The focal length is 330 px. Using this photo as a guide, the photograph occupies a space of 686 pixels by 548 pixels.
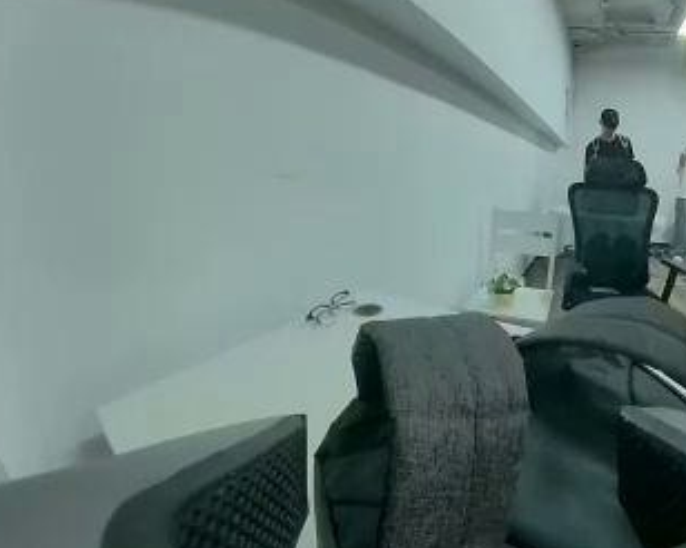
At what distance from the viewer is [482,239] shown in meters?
1.87

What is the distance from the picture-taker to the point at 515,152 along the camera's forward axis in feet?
7.31

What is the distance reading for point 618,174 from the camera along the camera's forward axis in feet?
4.52

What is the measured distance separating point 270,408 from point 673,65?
229.98 inches

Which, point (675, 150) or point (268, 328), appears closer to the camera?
point (268, 328)

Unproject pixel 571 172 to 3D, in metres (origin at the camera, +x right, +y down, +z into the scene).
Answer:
(3.221, -1.513, 3.962)

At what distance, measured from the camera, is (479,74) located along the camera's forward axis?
127.7 centimetres

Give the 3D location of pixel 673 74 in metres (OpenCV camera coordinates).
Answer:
(4.298, -2.870, 2.655)

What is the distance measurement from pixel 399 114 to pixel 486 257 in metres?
1.26

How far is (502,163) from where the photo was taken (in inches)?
79.21

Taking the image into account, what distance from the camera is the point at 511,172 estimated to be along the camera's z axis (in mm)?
2204

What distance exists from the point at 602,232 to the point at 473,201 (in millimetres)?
785

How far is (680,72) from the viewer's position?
2.58 meters

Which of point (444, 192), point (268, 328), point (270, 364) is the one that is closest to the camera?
point (270, 364)

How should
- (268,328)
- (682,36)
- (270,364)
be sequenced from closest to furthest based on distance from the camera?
(270,364), (268,328), (682,36)

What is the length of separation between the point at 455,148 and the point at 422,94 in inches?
14.59

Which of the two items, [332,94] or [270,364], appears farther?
[332,94]

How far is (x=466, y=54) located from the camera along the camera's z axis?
3.437 feet

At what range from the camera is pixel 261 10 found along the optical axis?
61.2 centimetres

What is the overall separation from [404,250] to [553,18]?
10.061 ft

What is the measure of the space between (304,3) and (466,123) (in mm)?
1056

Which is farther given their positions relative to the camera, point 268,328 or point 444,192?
point 444,192

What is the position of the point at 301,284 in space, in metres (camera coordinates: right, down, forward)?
(-0.100, 0.024, 0.849)
